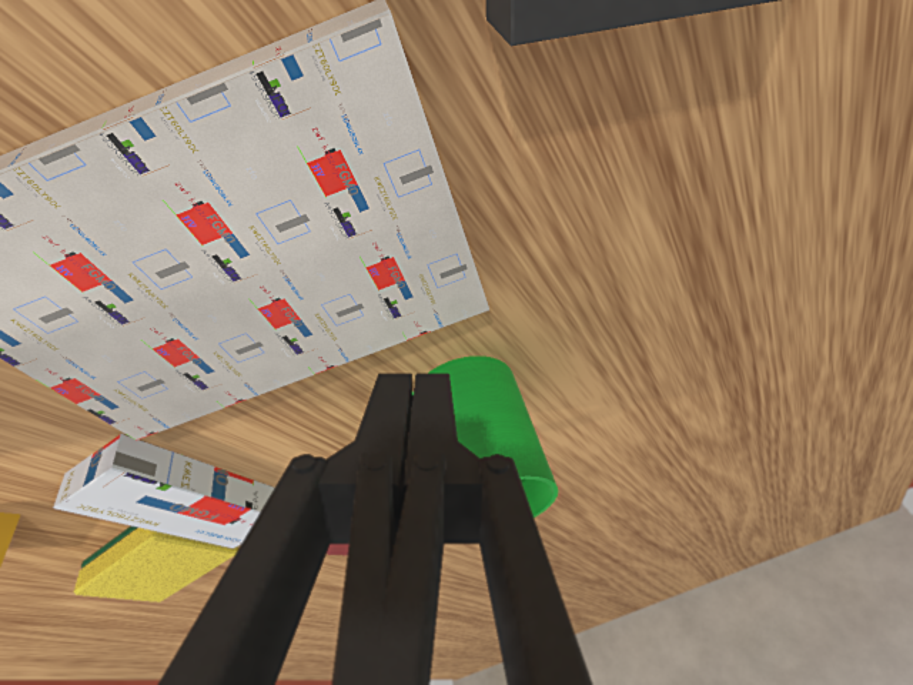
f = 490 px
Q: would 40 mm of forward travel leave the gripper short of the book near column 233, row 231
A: Yes.
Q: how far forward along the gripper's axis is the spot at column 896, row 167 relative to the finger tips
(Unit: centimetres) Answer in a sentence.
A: The spot at column 896, row 167 lies ahead of the gripper tips, along the gripper axis, by 16.8 cm.
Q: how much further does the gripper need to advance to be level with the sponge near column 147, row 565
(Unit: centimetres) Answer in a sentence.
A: Moving straight along its axis, the tool tip reaches the level of the sponge near column 147, row 565 after 11.9 cm.
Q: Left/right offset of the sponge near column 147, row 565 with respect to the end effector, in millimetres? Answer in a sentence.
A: The sideways correction needed to align the end effector with the sponge near column 147, row 565 is 215 mm left.
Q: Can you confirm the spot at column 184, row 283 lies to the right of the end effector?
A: No.
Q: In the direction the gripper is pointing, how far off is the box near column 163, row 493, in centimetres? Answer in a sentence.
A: Moving straight along its axis, the tool tip reaches the level of the box near column 163, row 493 after 10.2 cm.
